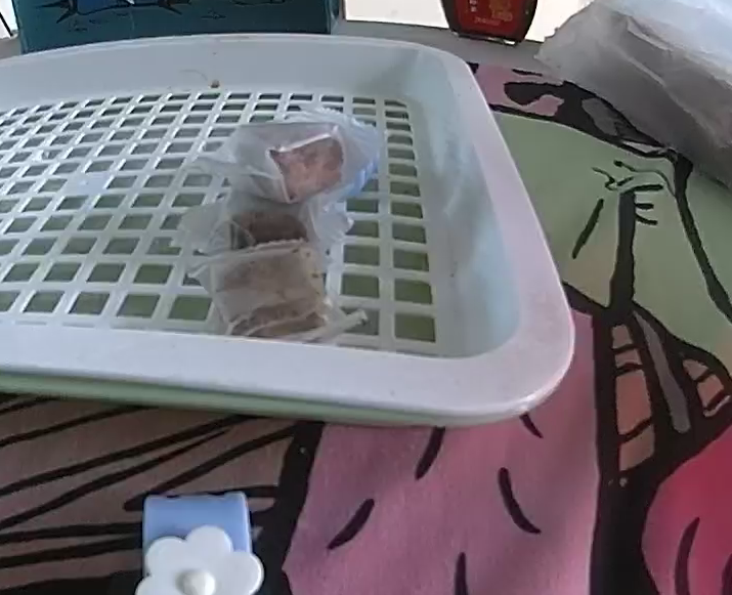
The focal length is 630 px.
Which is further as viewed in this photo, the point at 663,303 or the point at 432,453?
the point at 663,303

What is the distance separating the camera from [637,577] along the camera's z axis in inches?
5.06

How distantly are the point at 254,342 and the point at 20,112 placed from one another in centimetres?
27.5

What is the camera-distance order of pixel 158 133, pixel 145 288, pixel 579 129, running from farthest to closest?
1. pixel 579 129
2. pixel 158 133
3. pixel 145 288

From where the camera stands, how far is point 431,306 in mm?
182

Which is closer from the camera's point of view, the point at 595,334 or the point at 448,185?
the point at 595,334

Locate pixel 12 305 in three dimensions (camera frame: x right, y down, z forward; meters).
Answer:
(-0.106, -0.001, 0.170)

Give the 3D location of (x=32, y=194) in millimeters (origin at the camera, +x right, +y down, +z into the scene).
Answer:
(-131, -47, 227)

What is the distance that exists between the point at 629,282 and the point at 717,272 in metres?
0.052

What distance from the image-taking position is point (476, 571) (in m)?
0.128

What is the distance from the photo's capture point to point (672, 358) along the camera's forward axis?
190 millimetres

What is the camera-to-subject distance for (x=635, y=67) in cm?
32.8

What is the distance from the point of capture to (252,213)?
183 millimetres

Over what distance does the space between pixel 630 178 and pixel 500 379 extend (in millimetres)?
208

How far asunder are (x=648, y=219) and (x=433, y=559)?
193 millimetres

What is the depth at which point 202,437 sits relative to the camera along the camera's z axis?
0.151 meters

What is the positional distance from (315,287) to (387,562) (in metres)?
0.068

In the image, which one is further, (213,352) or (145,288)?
(145,288)

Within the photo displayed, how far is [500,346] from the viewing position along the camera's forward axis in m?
0.135

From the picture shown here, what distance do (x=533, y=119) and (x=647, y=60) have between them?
0.084 m

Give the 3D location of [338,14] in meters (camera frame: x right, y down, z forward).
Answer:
(-0.010, -0.239, 0.495)

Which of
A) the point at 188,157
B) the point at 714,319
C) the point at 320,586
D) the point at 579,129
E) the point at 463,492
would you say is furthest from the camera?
the point at 579,129

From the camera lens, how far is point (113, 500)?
0.134 metres
